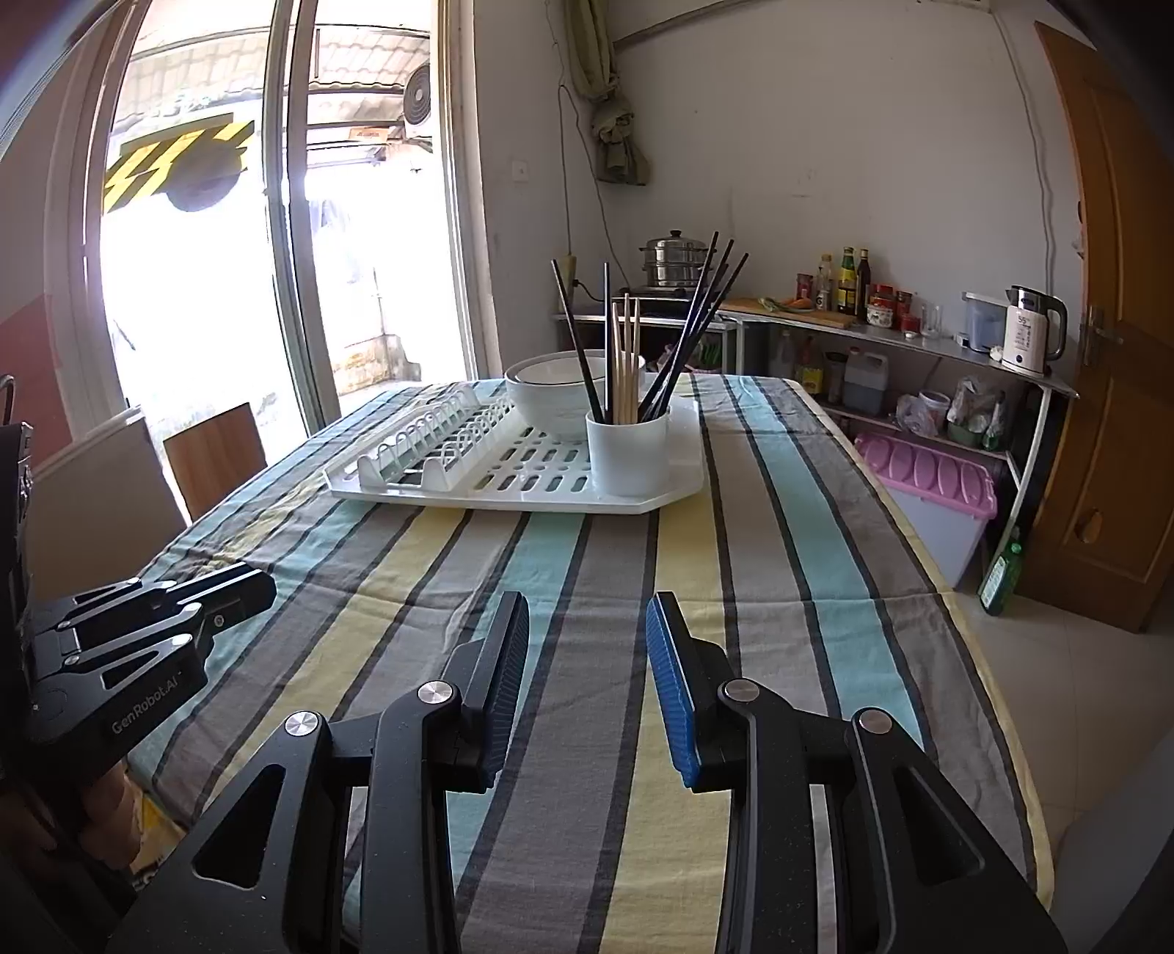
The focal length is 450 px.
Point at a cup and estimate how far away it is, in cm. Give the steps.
Location: (629, 455)
Endpoints: (590, 457), (668, 455)
Apparent size = sqrt((668 - 590)**2 + (457 - 455)**2) = 78 px
True size ~ 6.3 cm
Depth = focal length * true size / apparent size = 450 * 6.3 / 78 = 36.3 cm
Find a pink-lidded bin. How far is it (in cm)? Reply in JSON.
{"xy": [943, 492], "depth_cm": 101.7}
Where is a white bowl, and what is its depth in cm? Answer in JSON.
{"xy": [544, 385], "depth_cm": 43.0}
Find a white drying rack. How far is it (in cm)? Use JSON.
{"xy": [454, 452], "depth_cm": 44.8}
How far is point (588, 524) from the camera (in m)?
0.355
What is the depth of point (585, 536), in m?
0.341
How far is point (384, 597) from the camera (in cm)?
29.0
